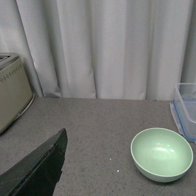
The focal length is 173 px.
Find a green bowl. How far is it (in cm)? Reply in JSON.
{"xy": [161, 154], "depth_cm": 42.9}
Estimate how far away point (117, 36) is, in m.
0.547
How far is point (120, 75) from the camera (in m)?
0.619
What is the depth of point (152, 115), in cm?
57.7
